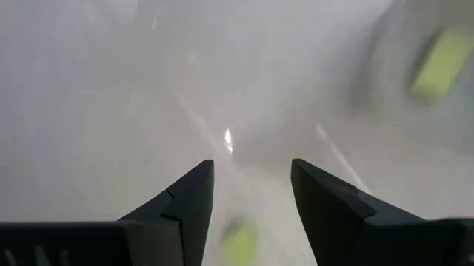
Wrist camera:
| the yellow-green block near (x=448, y=55) vertical misalignment, end effector frame | up: 1.7 inches |
| the yellow-green block near (x=448, y=55) L/R of the fingertips | right |
| the yellow-green block near (x=448, y=55) offset from the fingertips along pointing direction | 5.8 inches |
